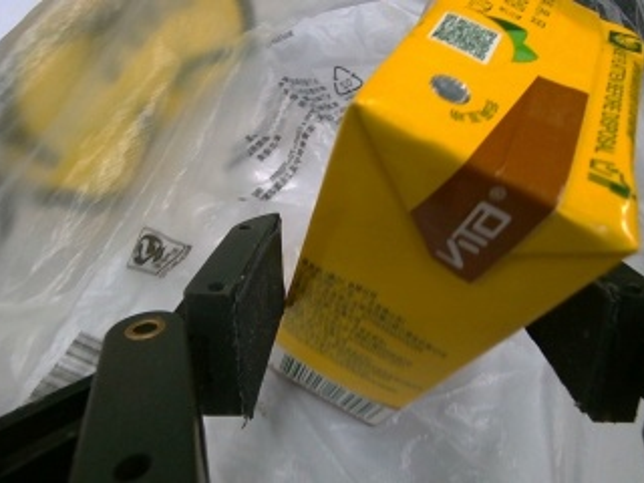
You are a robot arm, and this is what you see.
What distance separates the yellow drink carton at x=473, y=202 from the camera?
2.2 in
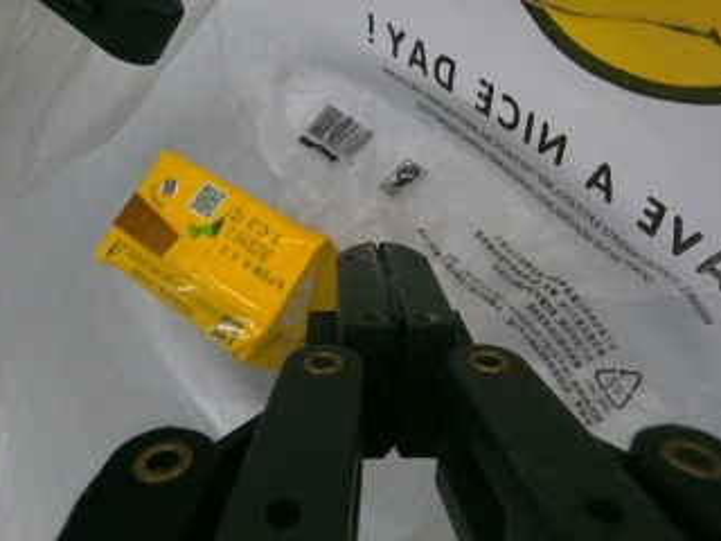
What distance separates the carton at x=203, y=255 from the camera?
5.3 in
